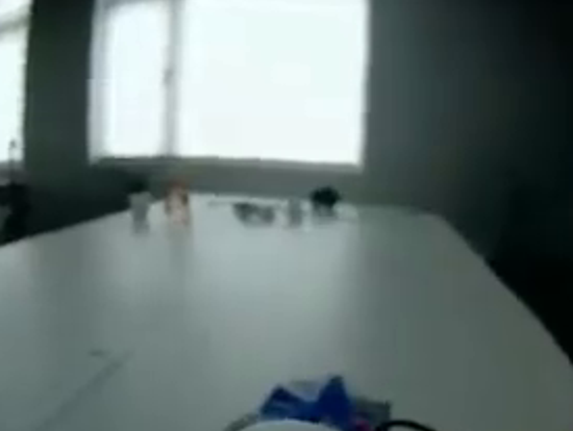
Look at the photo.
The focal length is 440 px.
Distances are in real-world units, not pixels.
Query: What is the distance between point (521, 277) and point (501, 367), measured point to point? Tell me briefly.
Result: Somewhere around 7 ft.
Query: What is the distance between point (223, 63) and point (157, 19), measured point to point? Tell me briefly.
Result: Somewhere around 2 ft.
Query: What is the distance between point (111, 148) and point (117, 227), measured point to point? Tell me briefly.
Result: Somewhere around 6 ft.
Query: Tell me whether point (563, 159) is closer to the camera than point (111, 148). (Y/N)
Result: Y
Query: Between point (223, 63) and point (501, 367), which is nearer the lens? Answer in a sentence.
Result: The closer one is point (501, 367).
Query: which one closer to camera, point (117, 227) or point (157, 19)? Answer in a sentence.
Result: I'd say point (117, 227).
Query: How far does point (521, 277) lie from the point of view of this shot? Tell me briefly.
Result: About 7 ft from the camera.
